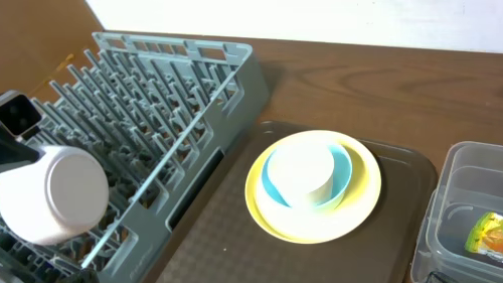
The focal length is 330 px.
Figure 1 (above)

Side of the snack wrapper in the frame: right.
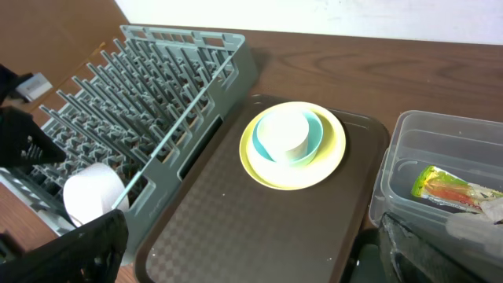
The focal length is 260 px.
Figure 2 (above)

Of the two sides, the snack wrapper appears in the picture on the right.
